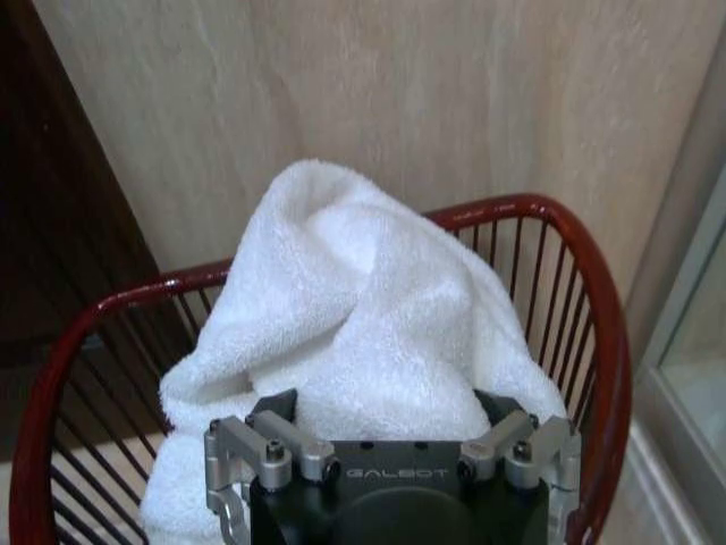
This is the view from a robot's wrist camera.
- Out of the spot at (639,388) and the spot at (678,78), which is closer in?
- the spot at (678,78)
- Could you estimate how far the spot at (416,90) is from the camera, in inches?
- 11.7 inches
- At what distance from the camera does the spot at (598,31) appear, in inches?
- 11.1 inches
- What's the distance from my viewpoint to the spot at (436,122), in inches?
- 12.3 inches
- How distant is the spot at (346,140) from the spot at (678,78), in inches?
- 11.1 inches
